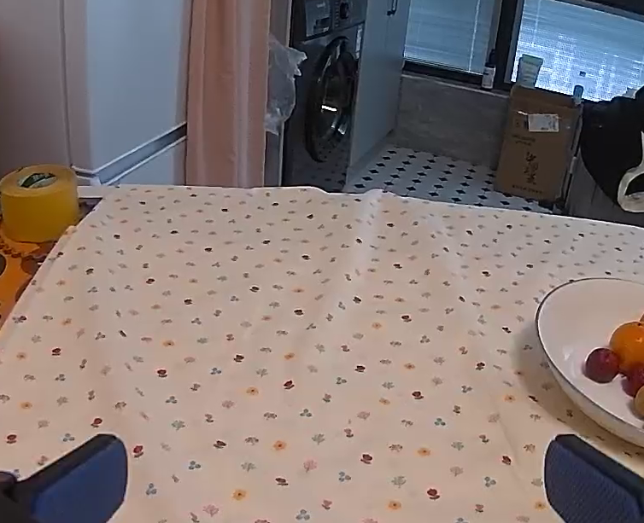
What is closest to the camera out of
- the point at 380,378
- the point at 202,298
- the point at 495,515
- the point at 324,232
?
the point at 495,515

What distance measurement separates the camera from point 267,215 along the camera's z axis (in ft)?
2.093

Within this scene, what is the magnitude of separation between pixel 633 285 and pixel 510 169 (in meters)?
2.222

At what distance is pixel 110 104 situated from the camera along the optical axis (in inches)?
42.03

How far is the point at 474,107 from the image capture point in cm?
281.4

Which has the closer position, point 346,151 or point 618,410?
point 618,410

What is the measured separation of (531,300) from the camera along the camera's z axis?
53.6 cm

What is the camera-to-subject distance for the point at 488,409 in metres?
0.410

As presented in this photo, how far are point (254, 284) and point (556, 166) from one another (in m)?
2.280

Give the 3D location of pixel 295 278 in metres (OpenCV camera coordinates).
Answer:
(-0.023, 0.014, 0.537)

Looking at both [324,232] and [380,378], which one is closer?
[380,378]

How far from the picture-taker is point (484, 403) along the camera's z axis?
414mm

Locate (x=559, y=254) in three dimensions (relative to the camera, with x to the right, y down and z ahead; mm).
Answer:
(243, -8, 622)

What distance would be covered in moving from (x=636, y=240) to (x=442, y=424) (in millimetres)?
418

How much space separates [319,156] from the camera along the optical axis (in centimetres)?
210.5

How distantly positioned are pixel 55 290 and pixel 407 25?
258.7cm

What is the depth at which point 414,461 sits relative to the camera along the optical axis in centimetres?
36.4
